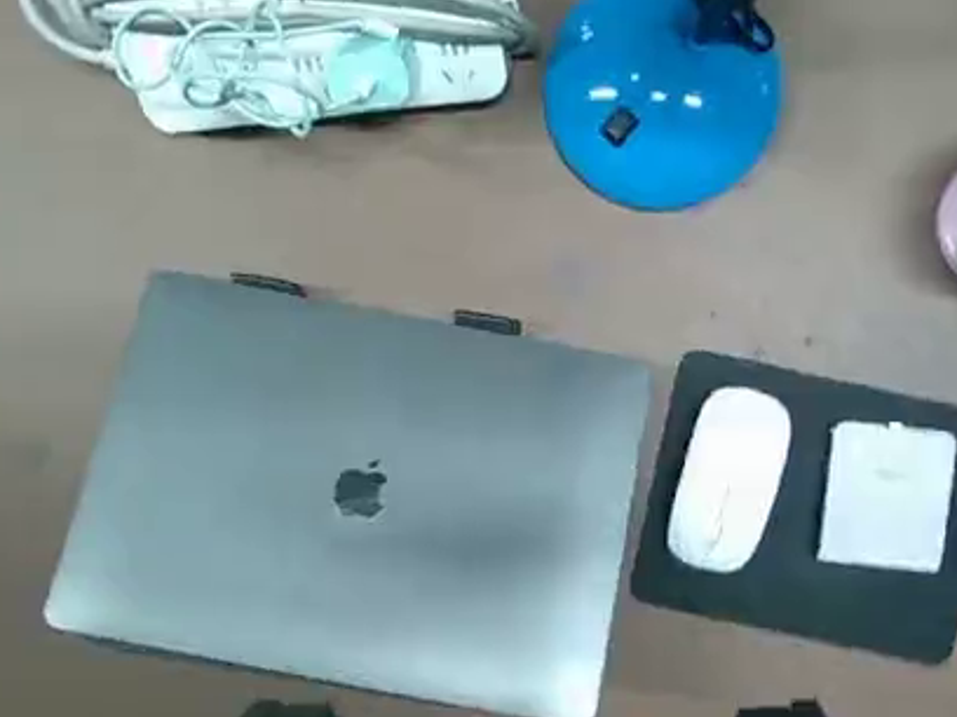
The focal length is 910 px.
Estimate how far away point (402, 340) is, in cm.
53.1
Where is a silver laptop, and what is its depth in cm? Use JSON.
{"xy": [336, 490], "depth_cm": 51.2}
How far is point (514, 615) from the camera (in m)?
0.501
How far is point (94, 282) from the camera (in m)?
0.564
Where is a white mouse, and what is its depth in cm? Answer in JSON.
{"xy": [742, 432], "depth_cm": 53.6}
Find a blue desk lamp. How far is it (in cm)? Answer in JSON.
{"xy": [664, 69], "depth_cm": 52.2}
